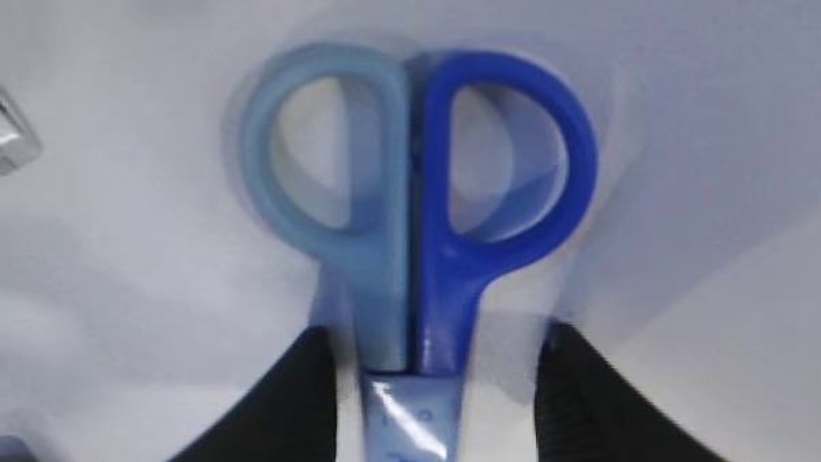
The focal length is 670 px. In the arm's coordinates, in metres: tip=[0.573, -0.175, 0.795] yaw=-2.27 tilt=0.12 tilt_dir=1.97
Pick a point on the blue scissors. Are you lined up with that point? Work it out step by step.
Blue scissors: pixel (416, 245)
Going straight down, the gripper lands at: (432, 344)
Offset right in the picture ~ -0.003 m
Offset up in the picture ~ 0.024 m
Picture right, in the arm's axes = (cos(yaw), sin(yaw)) = (cos(-2.27), sin(-2.27)) = (-0.644, -0.765)
Picture up, in the arm's axes = (-sin(yaw), cos(yaw)) = (0.765, -0.644)
Move = offset right * picture right + offset up * picture up = -0.003 * (-0.644, -0.765) + 0.024 * (0.765, -0.644) = (0.020, -0.013) m
New position = tip + move = (0.573, -0.175) + (0.020, -0.013) = (0.593, -0.188) m
Length of the move = sqrt(0.020**2 + (-0.013)**2) = 0.024 m
Lined up (within 0.02 m)? 0.024 >= 0.02, so no
